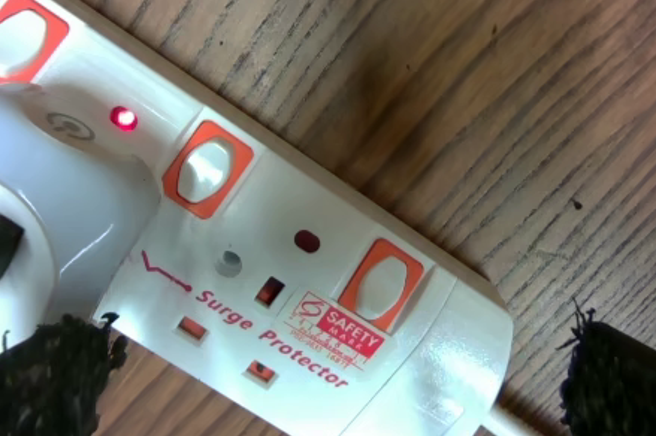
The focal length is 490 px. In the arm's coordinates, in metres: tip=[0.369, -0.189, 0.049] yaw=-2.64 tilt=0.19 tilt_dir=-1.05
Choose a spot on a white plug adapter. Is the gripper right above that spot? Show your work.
White plug adapter: pixel (20, 220)
Going straight down, the gripper lands at: (342, 275)
Gap right in the image ≈ -0.061 m
Gap up in the image ≈ 0.026 m
Image right, in the arm's axes = (cos(yaw), sin(yaw)) = (cos(-2.64), sin(-2.64)) = (-0.877, -0.481)
Image up, in the arm's axes = (-sin(yaw), cos(yaw)) = (0.481, -0.877)
Move = gap right * image right + gap up * image up = -0.061 * (-0.877, -0.481) + 0.026 * (0.481, -0.877) = (0.066, 0.007) m
Target = tip + move = (0.369, -0.189) + (0.066, 0.007) = (0.435, -0.182) m
Distance to move = sqrt(0.066^2 + 0.007^2) = 0.066 m
Lined up (within 0.02 m)? 0.066 >= 0.02, so no
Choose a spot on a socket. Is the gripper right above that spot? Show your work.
Socket: pixel (319, 294)
Going straight down, the gripper lands at: (342, 275)
Gap right in the image ≈ -0.006 m
Gap up in the image ≈ -0.006 m
Image right, in the arm's axes = (cos(yaw), sin(yaw)) = (cos(-2.64), sin(-2.64)) = (-0.877, -0.481)
Image up, in the arm's axes = (-sin(yaw), cos(yaw)) = (0.481, -0.877)
Move = gap right * image right + gap up * image up = -0.006 * (-0.877, -0.481) + (-0.006) * (0.481, -0.877) = (0.002, 0.008) m
Target = tip + move = (0.369, -0.189) + (0.002, 0.008) = (0.371, -0.181) m
Distance to move = sqrt(0.002^2 + 0.008^2) = 0.008 m
Lined up (within 0.02 m)? 0.008 < 0.02, so yes
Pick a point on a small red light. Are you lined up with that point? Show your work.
Small red light: pixel (126, 121)
Going straight down, the gripper lands at: (342, 275)
Gap right in the image ≈ -0.054 m
Gap up in the image ≈ 0.040 m
Image right, in the arm's axes = (cos(yaw), sin(yaw)) = (cos(-2.64), sin(-2.64)) = (-0.877, -0.481)
Image up, in the arm's axes = (-sin(yaw), cos(yaw)) = (0.481, -0.877)
Move = gap right * image right + gap up * image up = -0.054 * (-0.877, -0.481) + 0.040 * (0.481, -0.877) = (0.067, -0.009) m
Target = tip + move = (0.369, -0.189) + (0.067, -0.009) = (0.436, -0.198) m
Distance to move = sqrt(0.067^2 + (-0.009)^2) = 0.068 m
Lined up (within 0.02 m)? 0.068 >= 0.02, so no
